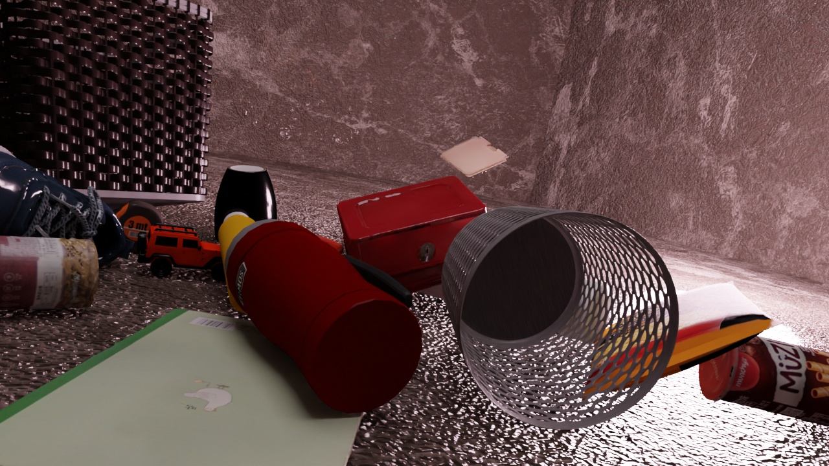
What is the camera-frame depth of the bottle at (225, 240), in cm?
58.9
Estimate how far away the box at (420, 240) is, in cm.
68.1
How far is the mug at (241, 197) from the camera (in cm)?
84.2
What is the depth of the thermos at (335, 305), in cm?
44.6
